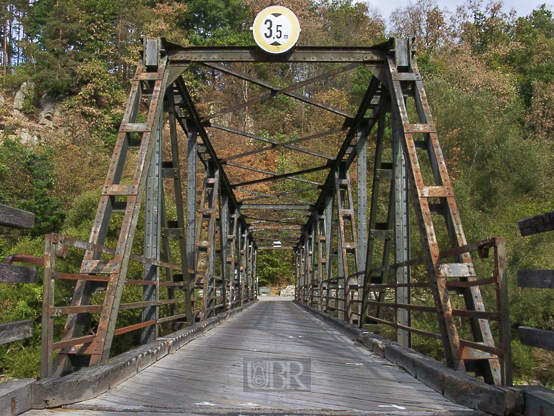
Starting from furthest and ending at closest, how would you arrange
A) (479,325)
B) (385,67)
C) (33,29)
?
(33,29), (385,67), (479,325)

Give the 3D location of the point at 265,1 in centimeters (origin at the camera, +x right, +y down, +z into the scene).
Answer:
(-98, -1695, 4747)

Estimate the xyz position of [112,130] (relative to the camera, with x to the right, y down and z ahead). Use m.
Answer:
(-10.93, -5.14, 38.38)

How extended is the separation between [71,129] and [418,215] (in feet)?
119

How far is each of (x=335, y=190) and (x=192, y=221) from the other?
5.10 meters

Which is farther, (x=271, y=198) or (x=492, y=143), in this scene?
(x=271, y=198)

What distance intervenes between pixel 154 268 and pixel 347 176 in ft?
25.8

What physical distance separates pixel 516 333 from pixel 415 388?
1611cm

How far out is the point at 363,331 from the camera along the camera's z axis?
27.9ft

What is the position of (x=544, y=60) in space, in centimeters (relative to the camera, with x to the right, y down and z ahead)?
(1850, -1016, 3981)

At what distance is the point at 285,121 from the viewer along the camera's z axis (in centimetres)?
4512

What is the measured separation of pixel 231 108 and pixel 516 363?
11891 millimetres

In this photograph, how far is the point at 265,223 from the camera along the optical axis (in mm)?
29453

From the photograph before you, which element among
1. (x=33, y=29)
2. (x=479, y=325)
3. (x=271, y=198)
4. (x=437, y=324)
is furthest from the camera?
(x=33, y=29)

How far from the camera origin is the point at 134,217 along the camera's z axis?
18.1ft

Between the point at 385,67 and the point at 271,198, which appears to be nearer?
the point at 385,67

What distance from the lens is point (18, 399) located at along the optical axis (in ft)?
11.5

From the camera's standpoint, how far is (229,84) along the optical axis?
4456 cm

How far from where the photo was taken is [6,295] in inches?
785

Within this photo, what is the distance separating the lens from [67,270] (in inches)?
752

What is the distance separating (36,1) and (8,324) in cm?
5633

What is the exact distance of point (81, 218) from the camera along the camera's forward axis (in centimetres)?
2258

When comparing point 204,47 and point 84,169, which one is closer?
point 204,47
